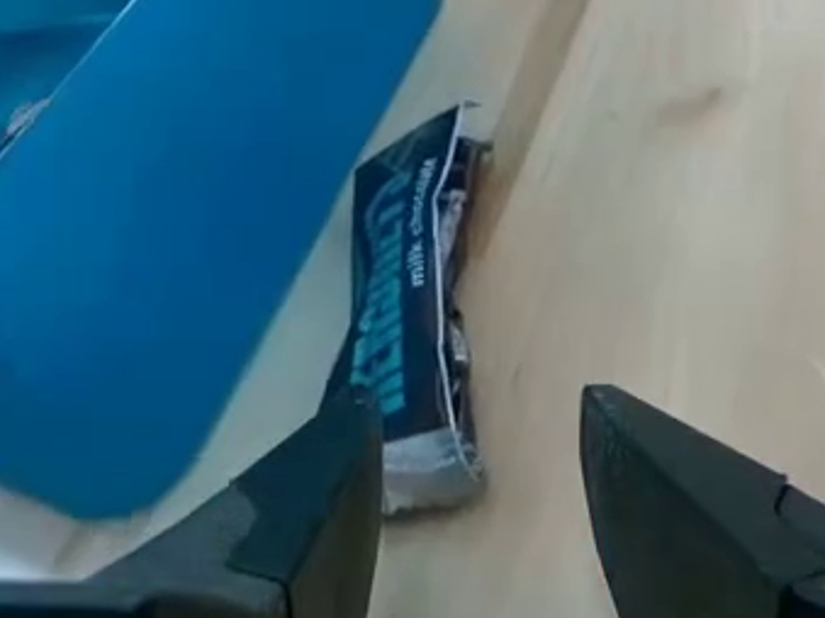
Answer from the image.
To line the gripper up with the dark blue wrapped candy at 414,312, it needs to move 1.0cm to the left.
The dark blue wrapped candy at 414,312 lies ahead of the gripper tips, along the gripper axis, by 2.5cm.
